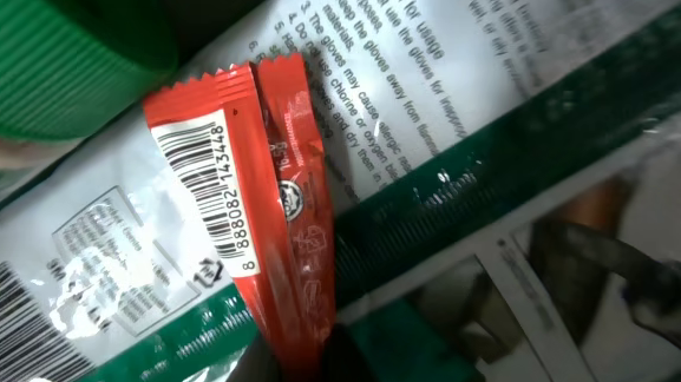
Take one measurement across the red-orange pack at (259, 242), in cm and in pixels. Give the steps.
Actual size ≈ 6.3 cm
Edges: (220, 71), (290, 378)
Apparent size = sqrt((290 - 220)^2 + (378 - 71)^2) = 315 px
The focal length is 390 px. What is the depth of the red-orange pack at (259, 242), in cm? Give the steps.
Depth = focal length * actual size / apparent size = 390 * 6.3 / 315 = 7.8 cm
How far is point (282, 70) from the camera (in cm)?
7.8
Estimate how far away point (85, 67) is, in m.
0.057
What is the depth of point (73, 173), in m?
0.093
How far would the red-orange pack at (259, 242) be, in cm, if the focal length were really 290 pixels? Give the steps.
Depth = focal length * actual size / apparent size = 290 * 6.3 / 315 = 5.8 cm
